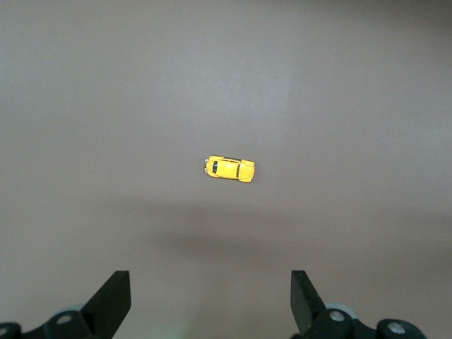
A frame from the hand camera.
Operator: Is the yellow beetle car seen at (229,169) more than 3 centimetres wide, edge to edge? Answer in JSON.
Robot: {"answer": true}
Operator: How far off is the brown counter seen at (339,99) from whoever took this picture? Use centimeters. Answer in JSON.
Robot: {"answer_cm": 59.6}
Operator: Can u tell how long the yellow beetle car seen at (229,169) is
Use centimeters. Answer in JSON.
Robot: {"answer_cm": 10.8}
Operator: I'd like the distance from the camera to the yellow beetle car seen at (229,169). Use centimeters. Answer in JSON.
Robot: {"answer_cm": 58.1}
